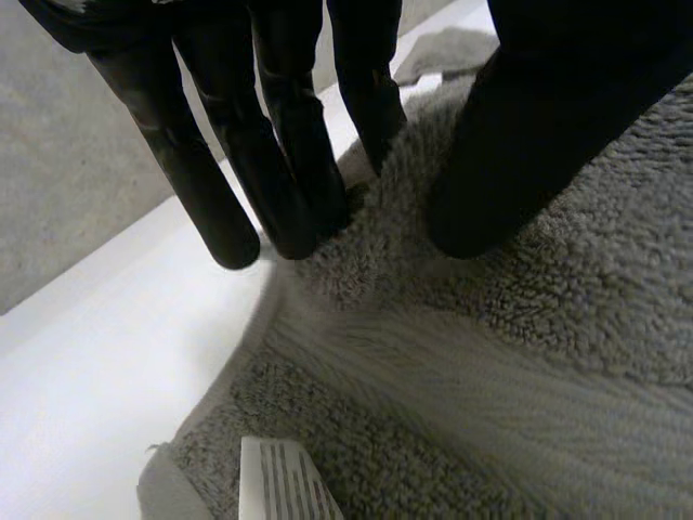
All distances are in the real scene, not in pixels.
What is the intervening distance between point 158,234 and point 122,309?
0.467ft

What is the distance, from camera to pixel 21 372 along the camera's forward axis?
28.6 centimetres

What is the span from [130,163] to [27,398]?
0.35 meters

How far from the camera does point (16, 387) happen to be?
0.875 feet

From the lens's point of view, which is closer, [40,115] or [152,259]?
[152,259]

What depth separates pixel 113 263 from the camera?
407 millimetres

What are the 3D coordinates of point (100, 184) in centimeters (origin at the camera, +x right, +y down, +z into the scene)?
(-29.5, -9.4, 50.2)

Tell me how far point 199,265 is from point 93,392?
0.10m

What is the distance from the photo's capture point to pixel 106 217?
0.51 metres

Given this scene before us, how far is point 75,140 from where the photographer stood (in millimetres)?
481

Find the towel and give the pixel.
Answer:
(520, 358)

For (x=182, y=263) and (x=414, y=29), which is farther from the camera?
(x=414, y=29)

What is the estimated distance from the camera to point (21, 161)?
45.4 centimetres

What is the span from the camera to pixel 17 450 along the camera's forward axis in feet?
0.66

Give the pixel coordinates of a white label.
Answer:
(283, 482)

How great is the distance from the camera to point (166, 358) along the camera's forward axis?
21.0 cm

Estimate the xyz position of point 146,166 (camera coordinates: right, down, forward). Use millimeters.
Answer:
(-252, -122, 531)

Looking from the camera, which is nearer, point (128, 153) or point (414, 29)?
point (128, 153)

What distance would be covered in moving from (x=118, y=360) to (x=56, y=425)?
0.04 meters
